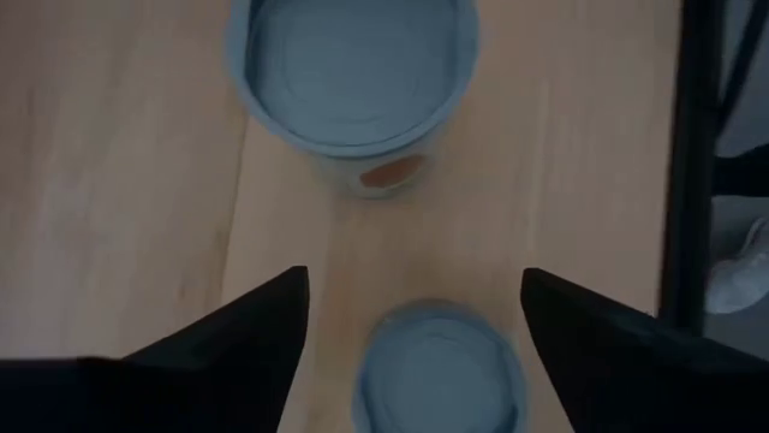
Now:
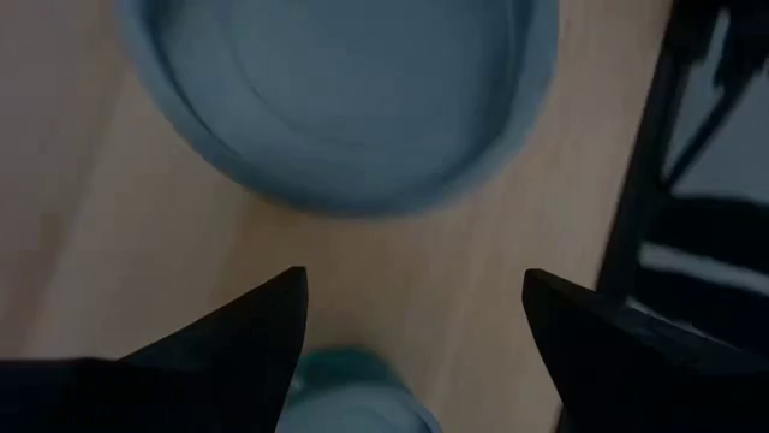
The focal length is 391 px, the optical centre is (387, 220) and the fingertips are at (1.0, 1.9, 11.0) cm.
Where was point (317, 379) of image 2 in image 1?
[404, 319]
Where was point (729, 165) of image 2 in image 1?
out of view
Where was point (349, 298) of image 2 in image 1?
[425, 262]
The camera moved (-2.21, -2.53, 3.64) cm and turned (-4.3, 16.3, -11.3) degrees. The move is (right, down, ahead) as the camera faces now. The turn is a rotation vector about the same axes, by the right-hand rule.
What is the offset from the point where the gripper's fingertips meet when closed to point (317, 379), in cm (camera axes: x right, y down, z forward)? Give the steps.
In image 1: (404, 319)
Lens distortion: small
With the camera's turn undone = (404, 319) rotated by (4.3, -16.3, 11.3) degrees = (275, 281)
Shift in y = 281 - 379 = -98 px
Pixels from centre = 281 - 220 = 61 px
Depth = (focal length * move down - pixels from centre * move ahead) / shift = (391 * (-2.53) - 61 * 3.64) / (-98) = (-989.23 - 222.04) / (-98) = -1211.27 / (-98) = 12.4 cm
Right of the camera = (x - centre x) * depth / focal length = (317 - 387) * 12.4 / 391 = -2.2 cm
Down from the camera = (y - centre y) * depth / focal length = (379 - 220) * 12.4 / 391 = 5.0 cm
Offset = (right, down, depth) - fingertips = (-2.2, 5.0, 12.4) - (1.0, 1.9, 11.0) = (-3.2, 3.1, 1.4) cm
If I closed now, would that point be between the fingertips? no
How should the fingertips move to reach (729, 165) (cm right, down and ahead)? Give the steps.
In image 1: out of view, so can't triangulate
Depth by eye: about 18.6 cm
Right of the camera: about 16.6 cm
Down from the camera: about -2.7 cm
Offset = (right, down, depth) - fingertips = (16.6, -2.7, 18.6) - (1.0, 1.9, 11.0) = (15.6, -4.6, 7.6) cm
If I closed now, would that point be between the fingertips? no
